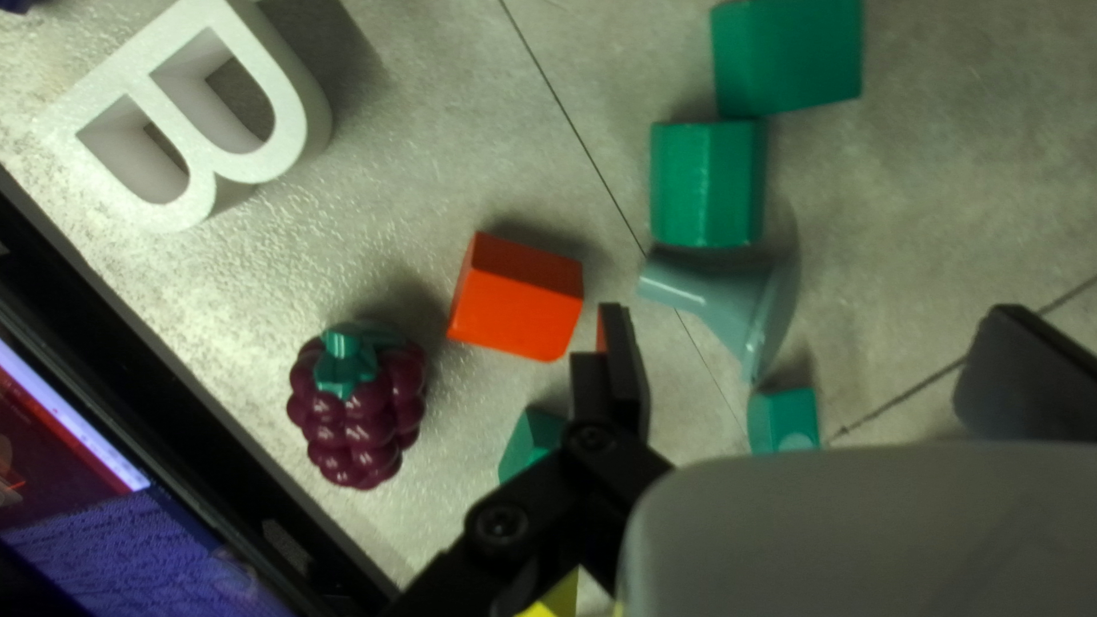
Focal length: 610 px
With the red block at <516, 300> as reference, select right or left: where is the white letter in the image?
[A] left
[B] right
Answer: [A] left
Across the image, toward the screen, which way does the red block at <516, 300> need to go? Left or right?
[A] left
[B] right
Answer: [A] left
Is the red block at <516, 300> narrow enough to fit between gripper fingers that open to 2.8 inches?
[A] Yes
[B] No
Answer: [A] Yes
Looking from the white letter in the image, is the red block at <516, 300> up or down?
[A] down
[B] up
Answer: [A] down
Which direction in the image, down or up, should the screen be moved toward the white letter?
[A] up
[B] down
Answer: [A] up
